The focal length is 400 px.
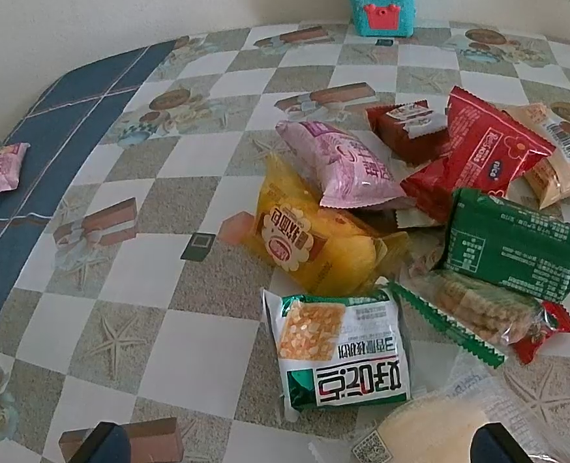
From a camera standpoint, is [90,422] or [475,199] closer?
[475,199]

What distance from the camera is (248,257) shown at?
266mm

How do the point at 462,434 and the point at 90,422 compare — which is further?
the point at 90,422

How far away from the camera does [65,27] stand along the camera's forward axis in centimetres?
57.5

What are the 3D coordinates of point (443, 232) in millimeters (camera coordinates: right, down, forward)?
(104, -2, 251)

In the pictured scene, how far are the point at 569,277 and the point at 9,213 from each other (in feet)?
1.677

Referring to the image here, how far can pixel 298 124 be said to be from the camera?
281 millimetres

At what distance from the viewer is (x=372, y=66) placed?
39.9cm

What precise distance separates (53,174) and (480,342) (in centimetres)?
44.8

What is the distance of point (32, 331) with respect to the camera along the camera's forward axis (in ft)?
0.879

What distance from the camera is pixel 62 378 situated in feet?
0.772

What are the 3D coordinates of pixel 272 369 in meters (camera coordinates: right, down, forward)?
(-0.007, 0.076, 0.213)

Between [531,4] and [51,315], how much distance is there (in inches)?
25.34

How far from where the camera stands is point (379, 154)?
1.004 feet

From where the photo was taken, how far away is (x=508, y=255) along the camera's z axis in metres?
0.179

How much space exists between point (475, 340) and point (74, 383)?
0.245 metres

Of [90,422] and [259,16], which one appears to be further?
[259,16]

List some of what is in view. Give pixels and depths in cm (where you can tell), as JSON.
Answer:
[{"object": "pink bag", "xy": [347, 166], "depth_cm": 23.1}, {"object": "biscuit sleeve", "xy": [480, 313], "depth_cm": 16.2}, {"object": "orange pouch", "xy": [562, 153]}, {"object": "dark green pack", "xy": [513, 244], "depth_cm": 17.7}, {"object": "green-and-white pack", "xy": [344, 352], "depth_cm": 17.4}, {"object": "yellow bag", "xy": [317, 244], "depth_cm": 19.9}]
